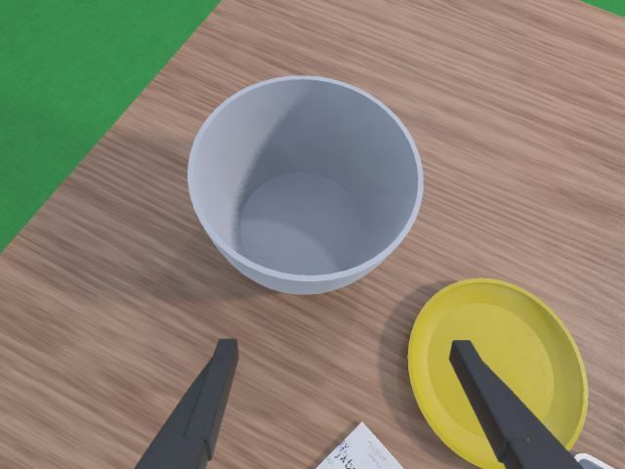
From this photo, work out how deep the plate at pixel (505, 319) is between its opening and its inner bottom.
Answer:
Around 0.011 meters.
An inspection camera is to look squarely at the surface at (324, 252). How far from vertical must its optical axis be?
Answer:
Around 0 deg.
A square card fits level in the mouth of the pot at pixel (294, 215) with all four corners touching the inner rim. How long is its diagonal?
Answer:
Around 0.152 meters.
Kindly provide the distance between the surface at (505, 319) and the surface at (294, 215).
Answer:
Around 0.212 meters.
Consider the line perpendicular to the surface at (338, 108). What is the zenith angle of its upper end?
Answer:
Around 88 deg.
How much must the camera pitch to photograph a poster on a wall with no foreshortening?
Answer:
Around 68 deg.
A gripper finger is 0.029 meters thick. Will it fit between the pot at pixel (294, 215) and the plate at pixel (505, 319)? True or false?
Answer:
True.
